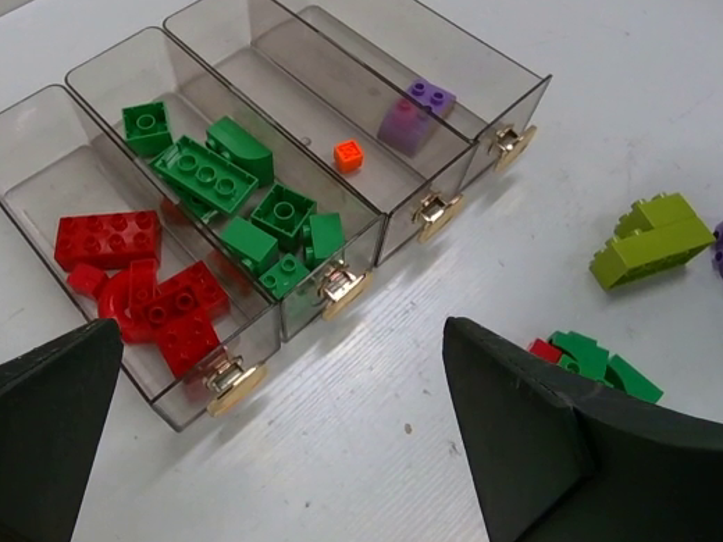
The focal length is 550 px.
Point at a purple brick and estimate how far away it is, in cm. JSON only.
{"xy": [408, 122], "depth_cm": 36.8}
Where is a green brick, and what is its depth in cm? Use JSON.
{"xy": [231, 141], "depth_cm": 36.7}
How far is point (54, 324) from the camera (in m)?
0.342
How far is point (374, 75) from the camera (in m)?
0.362
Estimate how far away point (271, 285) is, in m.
0.325
